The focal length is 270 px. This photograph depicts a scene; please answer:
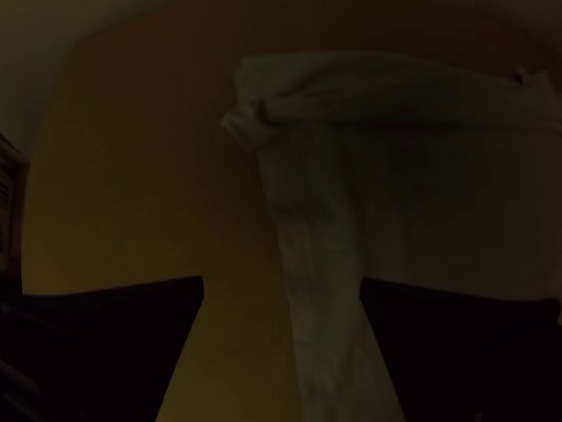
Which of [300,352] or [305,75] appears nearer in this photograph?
[300,352]

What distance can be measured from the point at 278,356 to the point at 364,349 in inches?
2.58

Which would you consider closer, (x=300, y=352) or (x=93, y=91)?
(x=300, y=352)

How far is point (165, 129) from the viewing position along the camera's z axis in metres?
0.233

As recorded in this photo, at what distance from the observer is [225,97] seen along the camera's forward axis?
24.2 cm

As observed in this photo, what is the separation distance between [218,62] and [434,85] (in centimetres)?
23.6

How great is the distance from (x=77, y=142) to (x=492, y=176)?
0.453m

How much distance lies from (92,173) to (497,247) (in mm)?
406

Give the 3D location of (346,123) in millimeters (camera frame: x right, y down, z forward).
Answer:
(56, -77, 222)

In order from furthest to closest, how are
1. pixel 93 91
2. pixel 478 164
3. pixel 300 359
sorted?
pixel 93 91
pixel 478 164
pixel 300 359

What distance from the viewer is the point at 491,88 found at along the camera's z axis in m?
0.245

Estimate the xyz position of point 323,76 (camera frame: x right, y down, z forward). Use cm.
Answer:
(3.9, -12.4, 22.4)

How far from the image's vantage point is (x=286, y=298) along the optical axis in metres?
0.191

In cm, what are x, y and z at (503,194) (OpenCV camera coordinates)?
(23.4, -1.8, 21.1)

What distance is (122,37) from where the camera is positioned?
0.938 feet

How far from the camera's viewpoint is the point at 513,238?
198 millimetres

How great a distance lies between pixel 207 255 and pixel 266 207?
59mm

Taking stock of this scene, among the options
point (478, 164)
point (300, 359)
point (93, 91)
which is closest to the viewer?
point (300, 359)

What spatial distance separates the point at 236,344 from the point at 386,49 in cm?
34.5

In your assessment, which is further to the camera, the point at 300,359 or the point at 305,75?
the point at 305,75

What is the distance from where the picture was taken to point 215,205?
0.693ft

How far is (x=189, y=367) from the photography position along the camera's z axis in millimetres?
176

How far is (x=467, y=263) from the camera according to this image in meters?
0.194
